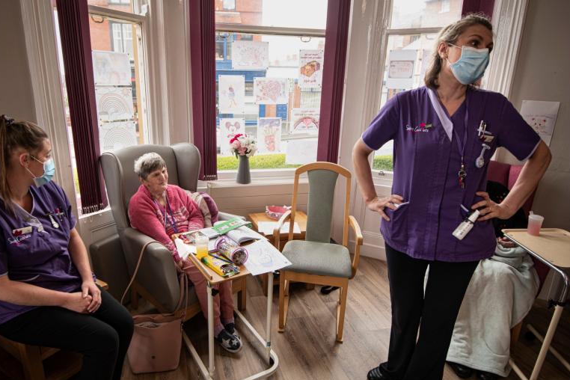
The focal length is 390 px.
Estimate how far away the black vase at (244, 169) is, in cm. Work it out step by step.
Endpoints: (243, 154), (243, 184)
Real span ≈ 25.0 cm
Span in pixels = 184 - 154 = 30 px
Distance = focal length * real span / span in pixels = 390 * 25.0 / 30 = 325.0 cm
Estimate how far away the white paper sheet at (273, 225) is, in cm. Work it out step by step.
Endpoints: (257, 229), (304, 230)
Real span ≈ 36.0 cm
Span in pixels = sqrt((304 - 257)^2 + (230 - 229)^2) = 47 px
Distance = focal length * real span / span in pixels = 390 * 36.0 / 47 = 298.7 cm
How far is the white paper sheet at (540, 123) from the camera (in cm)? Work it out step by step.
Endpoints: (547, 101), (547, 145)
Real span ≈ 29.9 cm
Span in pixels = 145 - 101 = 44 px
Distance = focal length * real span / span in pixels = 390 * 29.9 / 44 = 265.0 cm
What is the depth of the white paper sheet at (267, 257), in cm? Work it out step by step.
Endpoints: (246, 270), (283, 255)
Real span ≈ 19.4 cm
Span in pixels = sqrt((283 - 246)^2 + (270 - 255)^2) = 40 px
Distance = focal length * real span / span in pixels = 390 * 19.4 / 40 = 189.1 cm
